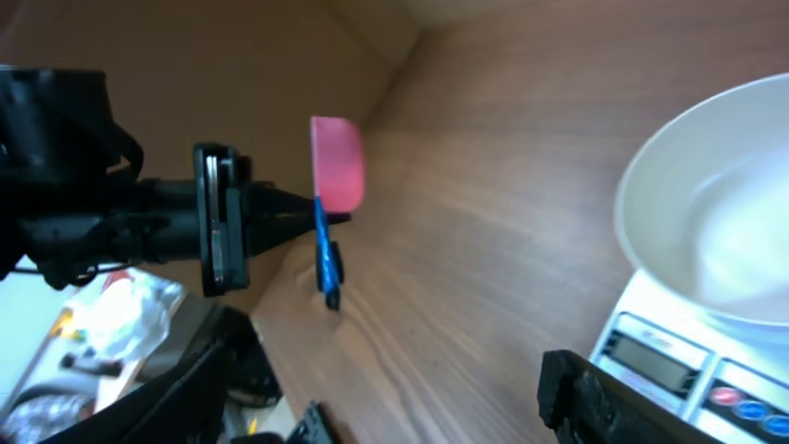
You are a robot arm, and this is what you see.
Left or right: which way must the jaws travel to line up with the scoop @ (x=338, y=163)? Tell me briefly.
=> Looks like left.
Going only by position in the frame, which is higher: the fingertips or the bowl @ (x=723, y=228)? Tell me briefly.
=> In the frame, the bowl @ (x=723, y=228) appears higher than the fingertips.
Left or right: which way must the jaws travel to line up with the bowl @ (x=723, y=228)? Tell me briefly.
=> Looks like right.
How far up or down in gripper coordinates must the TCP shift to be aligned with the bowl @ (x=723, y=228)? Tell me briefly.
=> The gripper should go 2.3 inches down.
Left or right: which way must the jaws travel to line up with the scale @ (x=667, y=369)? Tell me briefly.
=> Looks like right.
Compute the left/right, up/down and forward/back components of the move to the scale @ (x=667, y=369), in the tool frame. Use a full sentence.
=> Move the gripper 8.2 inches right, 6.1 inches down and 6.1 inches forward.
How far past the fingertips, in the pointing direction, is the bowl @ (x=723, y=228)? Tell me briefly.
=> Around 7.8 inches forward.
